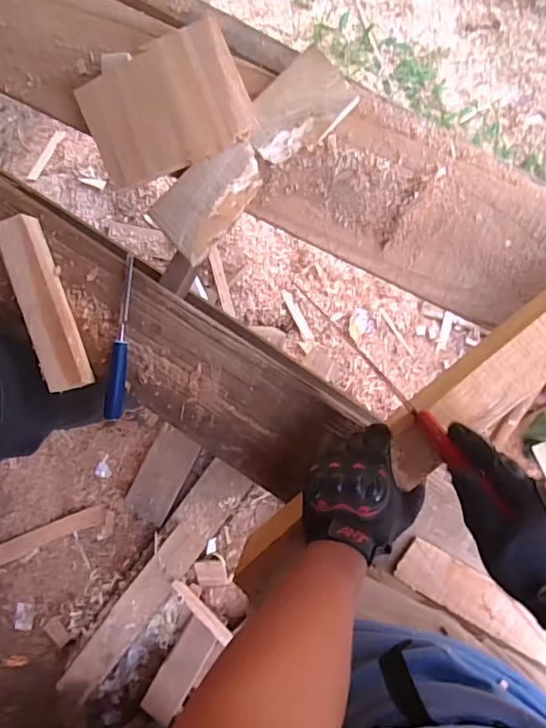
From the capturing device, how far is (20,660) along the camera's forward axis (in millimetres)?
1407

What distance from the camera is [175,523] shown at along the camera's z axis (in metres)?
1.303

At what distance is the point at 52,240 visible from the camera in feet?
2.300

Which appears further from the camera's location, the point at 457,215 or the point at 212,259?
the point at 212,259

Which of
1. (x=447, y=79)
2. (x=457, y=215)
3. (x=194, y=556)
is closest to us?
(x=457, y=215)

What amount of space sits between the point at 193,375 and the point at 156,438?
696mm

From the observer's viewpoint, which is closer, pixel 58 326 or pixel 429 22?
pixel 58 326

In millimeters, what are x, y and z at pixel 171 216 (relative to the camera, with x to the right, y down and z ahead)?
(-131, -190, 651)

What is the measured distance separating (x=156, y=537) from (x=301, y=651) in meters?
1.061

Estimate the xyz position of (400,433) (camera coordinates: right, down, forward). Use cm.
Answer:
(13.8, 7.5, 53.9)

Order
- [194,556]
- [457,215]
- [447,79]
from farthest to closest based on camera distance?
[447,79] > [194,556] > [457,215]

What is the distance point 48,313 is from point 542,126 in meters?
1.922

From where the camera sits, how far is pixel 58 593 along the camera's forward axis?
4.619 ft

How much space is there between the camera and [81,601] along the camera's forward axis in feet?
4.538

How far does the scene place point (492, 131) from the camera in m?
1.792

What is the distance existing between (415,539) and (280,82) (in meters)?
0.606

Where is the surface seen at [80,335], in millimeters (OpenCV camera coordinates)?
(-266, -39, 695)

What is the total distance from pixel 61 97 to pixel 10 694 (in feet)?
5.202

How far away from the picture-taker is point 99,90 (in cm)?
63.9

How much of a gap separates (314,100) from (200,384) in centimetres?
38.8

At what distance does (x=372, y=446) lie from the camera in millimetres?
536

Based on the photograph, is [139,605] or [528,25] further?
[528,25]

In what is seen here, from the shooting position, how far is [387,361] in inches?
54.26
